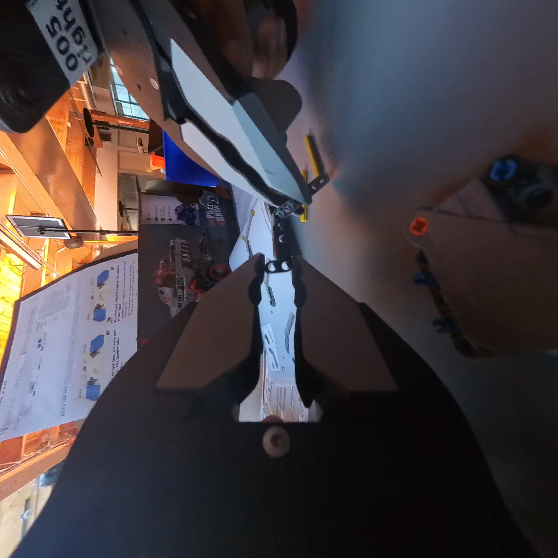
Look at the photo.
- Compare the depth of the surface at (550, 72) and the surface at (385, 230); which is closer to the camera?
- the surface at (550, 72)
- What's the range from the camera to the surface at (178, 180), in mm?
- 462 millimeters
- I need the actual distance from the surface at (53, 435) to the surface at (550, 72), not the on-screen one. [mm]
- 6531 millimeters
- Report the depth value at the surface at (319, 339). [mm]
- 79 millimeters
